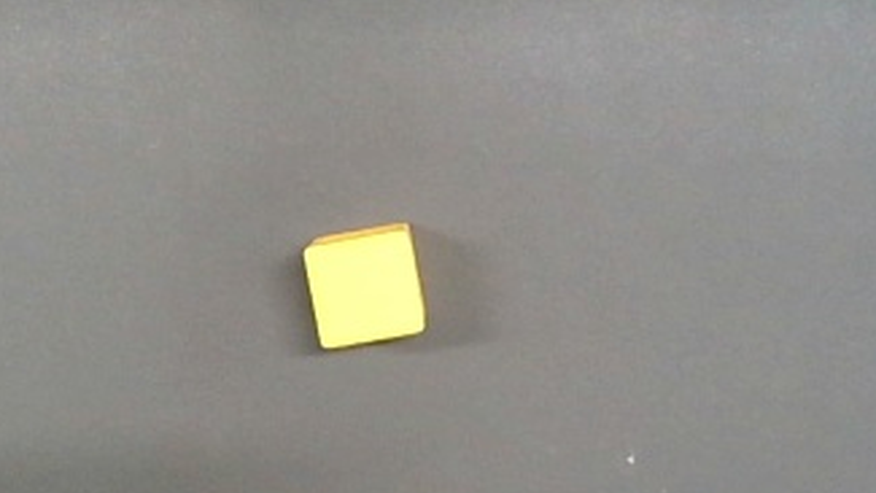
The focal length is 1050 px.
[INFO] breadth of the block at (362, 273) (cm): 5.1
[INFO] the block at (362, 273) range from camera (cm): 49.5
